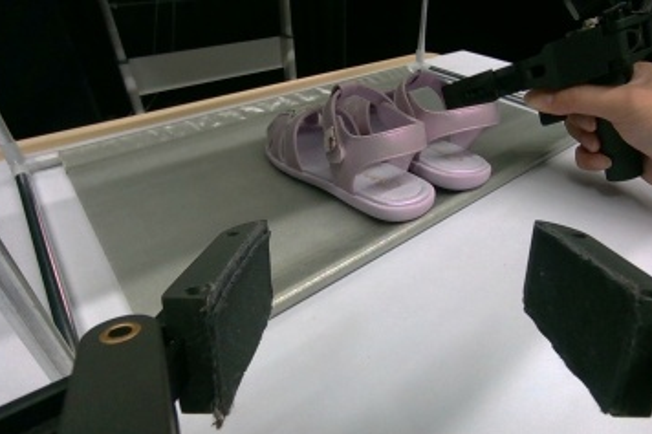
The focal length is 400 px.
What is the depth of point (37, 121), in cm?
129.4
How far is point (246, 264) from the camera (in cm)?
8.3
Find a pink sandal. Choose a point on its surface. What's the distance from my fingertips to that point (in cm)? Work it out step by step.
Where the fingertips would meet: at (400, 242), depth ~ 11.2 cm
Pink sandal: at (352, 162), depth ~ 25.8 cm
Ahead = object depth - fingertip depth = 25.8 - 11.2 = 14.6 cm
Right of the fingertips ~ -1.7 cm
Down from the fingertips ~ -4.4 cm
Distance = sqrt(ahead**2 + right**2 + down**2) = sqrt(14.6**2 + (-1.7)**2 + (-4.4)**2) = 15.3 cm
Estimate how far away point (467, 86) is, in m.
0.300
